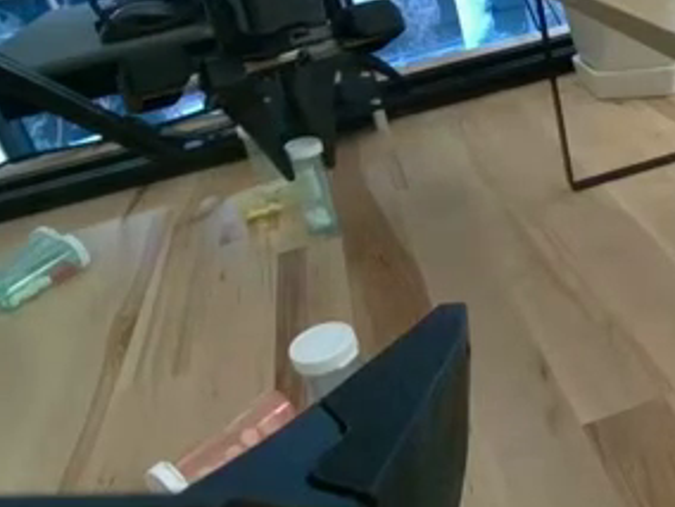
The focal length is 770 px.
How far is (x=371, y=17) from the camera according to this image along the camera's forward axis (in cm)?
54.4

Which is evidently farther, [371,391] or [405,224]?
[405,224]

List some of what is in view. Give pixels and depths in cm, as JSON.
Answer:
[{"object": "small white-capped bottle", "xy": [310, 189], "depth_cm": 54.6}]

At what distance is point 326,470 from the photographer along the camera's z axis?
6.4 cm

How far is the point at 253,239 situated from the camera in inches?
22.98

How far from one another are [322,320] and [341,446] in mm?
388

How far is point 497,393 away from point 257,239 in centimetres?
27.3

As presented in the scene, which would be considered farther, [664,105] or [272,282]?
[664,105]

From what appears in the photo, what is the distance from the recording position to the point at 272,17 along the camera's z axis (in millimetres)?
494

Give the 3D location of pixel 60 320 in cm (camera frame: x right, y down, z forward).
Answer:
(-17.3, 4.1, 55.5)

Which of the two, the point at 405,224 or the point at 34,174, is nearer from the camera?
the point at 405,224

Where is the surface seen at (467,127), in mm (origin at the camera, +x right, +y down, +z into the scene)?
(114, -111, 669)

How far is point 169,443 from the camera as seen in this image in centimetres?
40.1

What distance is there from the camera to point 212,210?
65.3 cm

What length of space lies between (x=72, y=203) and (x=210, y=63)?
0.307m

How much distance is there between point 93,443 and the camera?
42.1 centimetres

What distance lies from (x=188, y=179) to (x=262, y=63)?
0.790 ft

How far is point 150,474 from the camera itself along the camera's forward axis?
38.2 cm
